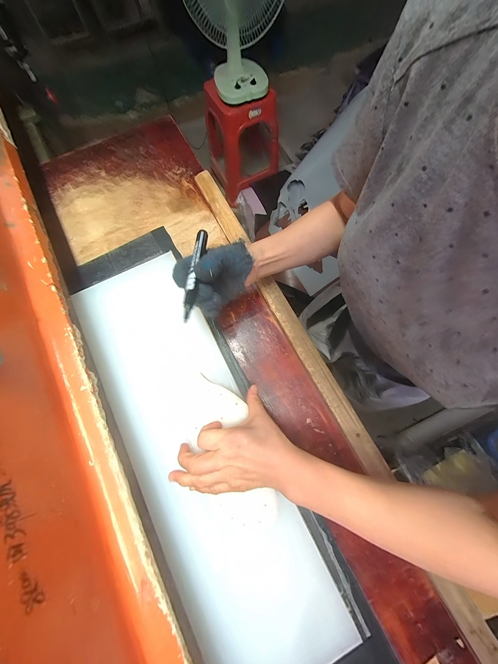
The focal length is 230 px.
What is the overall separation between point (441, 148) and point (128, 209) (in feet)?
1.749

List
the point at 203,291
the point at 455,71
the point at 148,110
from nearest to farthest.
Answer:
the point at 455,71, the point at 203,291, the point at 148,110

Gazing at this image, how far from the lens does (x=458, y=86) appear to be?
150 millimetres

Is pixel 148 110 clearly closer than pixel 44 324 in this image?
No

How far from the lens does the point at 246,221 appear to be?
4.415ft

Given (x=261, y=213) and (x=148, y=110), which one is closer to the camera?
(x=261, y=213)

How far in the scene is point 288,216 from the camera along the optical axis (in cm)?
115.1

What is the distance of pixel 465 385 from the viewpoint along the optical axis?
0.661 feet

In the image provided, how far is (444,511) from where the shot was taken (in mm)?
199

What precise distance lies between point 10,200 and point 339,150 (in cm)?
48.3

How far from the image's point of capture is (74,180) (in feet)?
1.668

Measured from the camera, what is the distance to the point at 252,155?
4.289ft

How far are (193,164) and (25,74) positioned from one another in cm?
53.9

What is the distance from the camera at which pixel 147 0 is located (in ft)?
4.501

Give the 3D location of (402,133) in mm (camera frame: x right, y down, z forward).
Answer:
(127, -164, 186)

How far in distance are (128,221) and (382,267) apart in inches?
19.28

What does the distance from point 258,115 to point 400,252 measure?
4.226 ft

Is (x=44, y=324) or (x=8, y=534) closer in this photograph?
(x=8, y=534)

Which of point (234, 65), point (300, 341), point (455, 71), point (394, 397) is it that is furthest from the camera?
point (234, 65)

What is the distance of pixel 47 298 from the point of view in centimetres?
30.2

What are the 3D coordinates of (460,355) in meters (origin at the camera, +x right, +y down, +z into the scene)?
(0.181, 0.020, 0.194)

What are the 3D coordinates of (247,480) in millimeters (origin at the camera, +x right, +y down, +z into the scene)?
(-2, 171, 259)

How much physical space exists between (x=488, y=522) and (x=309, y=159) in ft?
4.275
